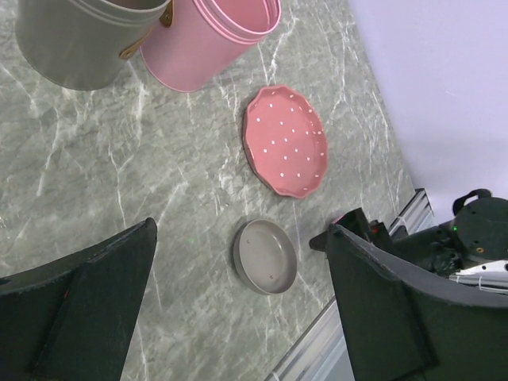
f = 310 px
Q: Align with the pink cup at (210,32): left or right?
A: Left.
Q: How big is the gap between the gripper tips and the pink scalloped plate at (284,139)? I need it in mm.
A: 410 mm.
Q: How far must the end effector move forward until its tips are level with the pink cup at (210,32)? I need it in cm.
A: 24.7 cm.
